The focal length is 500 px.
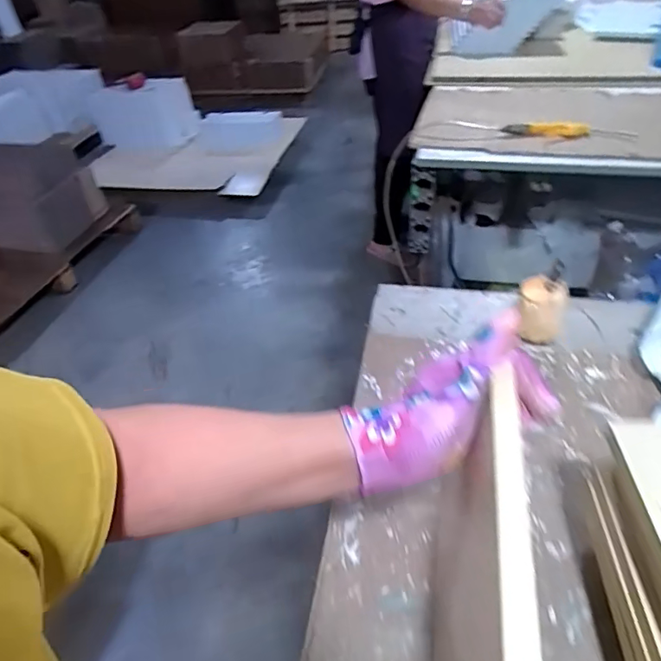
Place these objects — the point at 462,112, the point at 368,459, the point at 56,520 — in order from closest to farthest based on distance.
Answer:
the point at 56,520 < the point at 368,459 < the point at 462,112

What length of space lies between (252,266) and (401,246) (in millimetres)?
756

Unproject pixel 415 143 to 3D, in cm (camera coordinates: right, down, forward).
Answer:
(20.3, -44.6, 118.9)

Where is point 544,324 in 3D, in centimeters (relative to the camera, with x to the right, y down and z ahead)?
(25.8, -0.8, 60.3)

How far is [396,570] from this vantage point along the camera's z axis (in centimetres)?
43.0

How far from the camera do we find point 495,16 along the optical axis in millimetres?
1581

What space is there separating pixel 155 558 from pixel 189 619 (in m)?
0.187

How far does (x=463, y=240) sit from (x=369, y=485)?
4.631ft

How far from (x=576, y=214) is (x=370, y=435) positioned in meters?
1.452

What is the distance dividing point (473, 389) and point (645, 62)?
170.8cm

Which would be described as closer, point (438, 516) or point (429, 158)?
point (438, 516)

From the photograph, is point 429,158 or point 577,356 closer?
point 577,356

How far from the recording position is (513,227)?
1.555 meters

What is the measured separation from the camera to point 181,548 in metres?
1.397

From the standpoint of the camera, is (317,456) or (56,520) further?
(317,456)

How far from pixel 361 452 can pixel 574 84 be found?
151.3 cm

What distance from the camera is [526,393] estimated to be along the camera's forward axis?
32.7 centimetres

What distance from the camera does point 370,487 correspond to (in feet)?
1.083

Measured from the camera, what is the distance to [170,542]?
4.600 ft

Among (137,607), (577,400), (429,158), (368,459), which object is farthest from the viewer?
(137,607)

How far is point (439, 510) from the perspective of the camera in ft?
1.511

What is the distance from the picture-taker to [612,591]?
0.388 meters

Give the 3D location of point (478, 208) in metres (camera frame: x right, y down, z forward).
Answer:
(0.452, -0.372, 1.531)
